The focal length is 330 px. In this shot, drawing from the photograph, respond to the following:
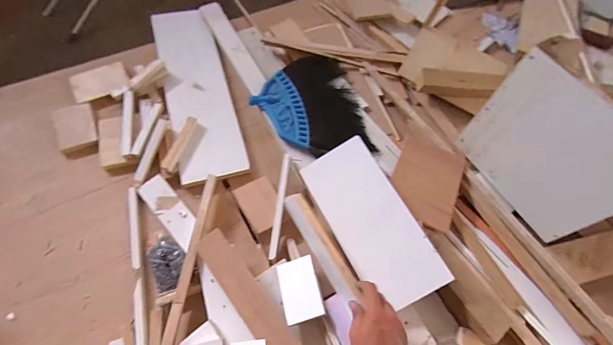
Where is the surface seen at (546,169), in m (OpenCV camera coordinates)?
(0.461, -0.007, 0.634)

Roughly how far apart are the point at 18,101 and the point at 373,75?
81.3cm

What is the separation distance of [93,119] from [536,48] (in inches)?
34.37

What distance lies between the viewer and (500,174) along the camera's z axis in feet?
2.329

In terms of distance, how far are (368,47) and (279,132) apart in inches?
14.67

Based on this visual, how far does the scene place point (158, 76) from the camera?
78.4 cm

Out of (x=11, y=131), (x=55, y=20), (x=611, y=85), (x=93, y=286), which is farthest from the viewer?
(x=55, y=20)

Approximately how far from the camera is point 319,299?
1.898 feet

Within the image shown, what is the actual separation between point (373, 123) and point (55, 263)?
28.37 inches

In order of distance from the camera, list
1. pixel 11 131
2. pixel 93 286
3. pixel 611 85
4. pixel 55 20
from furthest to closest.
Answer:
pixel 55 20 > pixel 611 85 > pixel 11 131 > pixel 93 286

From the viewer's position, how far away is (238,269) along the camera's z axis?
1.996 feet

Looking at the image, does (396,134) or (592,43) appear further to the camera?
(592,43)

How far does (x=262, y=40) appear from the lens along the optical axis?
0.879 meters

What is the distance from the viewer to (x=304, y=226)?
0.642m

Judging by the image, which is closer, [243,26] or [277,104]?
[277,104]

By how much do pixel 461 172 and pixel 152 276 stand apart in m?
0.669

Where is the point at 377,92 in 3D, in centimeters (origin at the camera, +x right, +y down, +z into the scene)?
(18.1, -20.6, 84.7)

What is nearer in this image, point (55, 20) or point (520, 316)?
point (520, 316)

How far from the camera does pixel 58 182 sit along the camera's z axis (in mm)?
680

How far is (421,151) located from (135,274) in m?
0.639

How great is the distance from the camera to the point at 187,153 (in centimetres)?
72.4

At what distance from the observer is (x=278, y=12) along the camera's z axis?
97.3cm

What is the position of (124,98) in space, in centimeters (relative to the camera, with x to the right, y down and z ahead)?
(-41.6, -16.9, 75.2)
